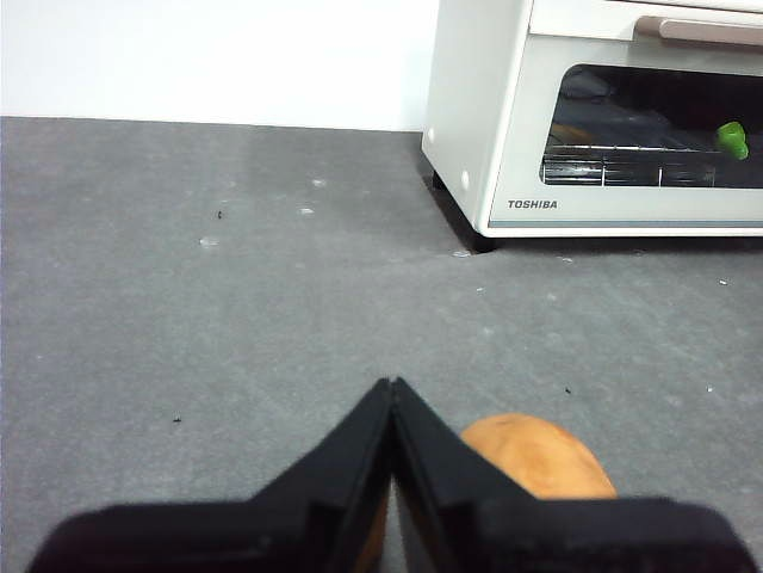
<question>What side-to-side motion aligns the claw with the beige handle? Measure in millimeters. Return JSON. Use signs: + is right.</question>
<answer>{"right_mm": 177}</answer>
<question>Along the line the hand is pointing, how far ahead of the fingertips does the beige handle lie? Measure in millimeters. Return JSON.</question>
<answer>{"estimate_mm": 277}</answer>
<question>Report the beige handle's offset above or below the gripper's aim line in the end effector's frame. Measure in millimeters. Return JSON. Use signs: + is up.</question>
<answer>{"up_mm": 104}</answer>
